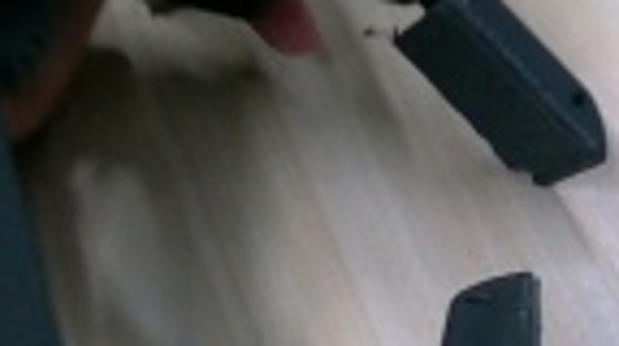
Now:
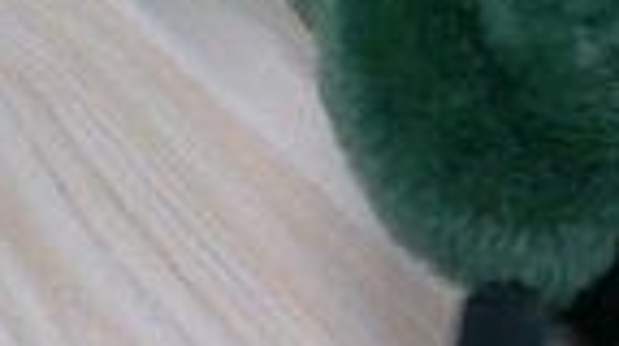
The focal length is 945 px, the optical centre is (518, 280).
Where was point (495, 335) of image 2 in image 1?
on the gripper
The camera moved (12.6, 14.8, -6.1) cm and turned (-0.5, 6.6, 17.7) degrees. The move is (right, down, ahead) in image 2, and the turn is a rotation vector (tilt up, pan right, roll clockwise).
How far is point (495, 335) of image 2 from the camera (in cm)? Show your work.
Same point in image 1: it moves with the camera, so can't triangulate
Depth by eye ≈ 8.3 cm
